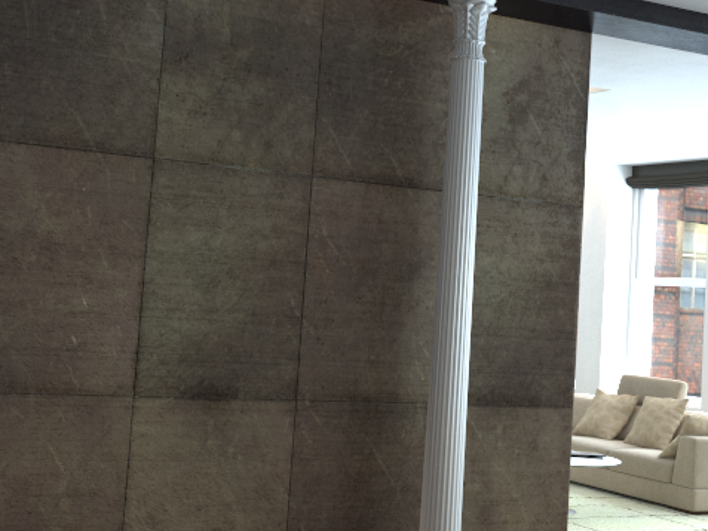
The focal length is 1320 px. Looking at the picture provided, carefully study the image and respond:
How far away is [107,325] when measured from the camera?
551cm

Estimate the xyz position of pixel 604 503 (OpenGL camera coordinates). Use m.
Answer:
(1.93, -1.82, -10.30)

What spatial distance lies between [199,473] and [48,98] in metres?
1.71

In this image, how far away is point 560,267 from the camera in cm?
660

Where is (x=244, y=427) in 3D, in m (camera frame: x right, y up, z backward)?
(-0.48, -0.70, -5.81)

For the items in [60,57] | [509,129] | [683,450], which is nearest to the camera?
[60,57]

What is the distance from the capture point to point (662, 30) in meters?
6.46

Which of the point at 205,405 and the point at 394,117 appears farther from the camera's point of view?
the point at 394,117

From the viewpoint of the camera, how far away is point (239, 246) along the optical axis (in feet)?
19.0

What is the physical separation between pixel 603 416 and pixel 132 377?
22.4 ft

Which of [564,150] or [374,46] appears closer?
[374,46]

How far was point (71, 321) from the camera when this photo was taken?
5.44 meters

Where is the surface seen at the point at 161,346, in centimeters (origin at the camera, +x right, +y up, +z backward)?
(-82, -34, -562)

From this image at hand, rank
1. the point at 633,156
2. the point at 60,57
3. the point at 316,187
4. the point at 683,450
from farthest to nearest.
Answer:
the point at 633,156, the point at 683,450, the point at 316,187, the point at 60,57

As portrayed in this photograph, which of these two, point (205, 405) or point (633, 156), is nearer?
point (205, 405)

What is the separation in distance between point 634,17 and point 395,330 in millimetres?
1895

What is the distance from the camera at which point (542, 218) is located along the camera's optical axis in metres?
6.55

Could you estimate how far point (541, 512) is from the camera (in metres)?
6.56

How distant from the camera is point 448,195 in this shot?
6.00m

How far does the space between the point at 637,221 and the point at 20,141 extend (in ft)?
30.2

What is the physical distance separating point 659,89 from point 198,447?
4.57 meters

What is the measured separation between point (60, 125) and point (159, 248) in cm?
67

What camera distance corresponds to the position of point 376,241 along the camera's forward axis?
6.10 meters
